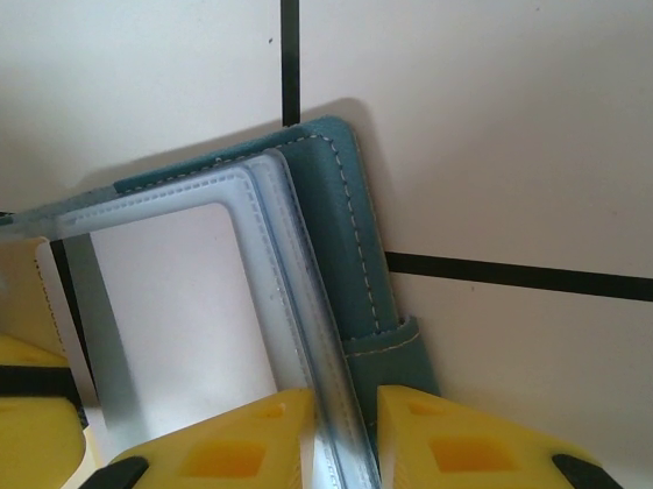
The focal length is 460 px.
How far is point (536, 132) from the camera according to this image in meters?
0.075

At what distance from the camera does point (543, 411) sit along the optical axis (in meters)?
0.085

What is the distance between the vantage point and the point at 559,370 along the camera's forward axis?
0.082m

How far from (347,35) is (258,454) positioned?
0.237 feet

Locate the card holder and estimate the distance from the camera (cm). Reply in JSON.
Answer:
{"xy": [328, 213], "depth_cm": 8.5}

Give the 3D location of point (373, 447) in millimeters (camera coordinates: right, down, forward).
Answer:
(10, 41, 94)

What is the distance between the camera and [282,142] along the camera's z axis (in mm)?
90

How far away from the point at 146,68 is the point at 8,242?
0.058 meters

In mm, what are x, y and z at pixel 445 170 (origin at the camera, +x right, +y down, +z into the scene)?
(21, -13, 82)

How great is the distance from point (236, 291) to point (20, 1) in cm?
8.9

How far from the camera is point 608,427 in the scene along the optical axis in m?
0.081

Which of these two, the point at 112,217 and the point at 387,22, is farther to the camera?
the point at 112,217

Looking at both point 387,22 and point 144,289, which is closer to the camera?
point 387,22

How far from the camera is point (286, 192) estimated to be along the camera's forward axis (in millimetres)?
84

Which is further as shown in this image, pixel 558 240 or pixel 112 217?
pixel 112 217

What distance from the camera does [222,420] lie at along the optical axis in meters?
0.075

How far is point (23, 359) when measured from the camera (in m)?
0.115

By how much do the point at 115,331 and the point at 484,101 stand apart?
93 mm
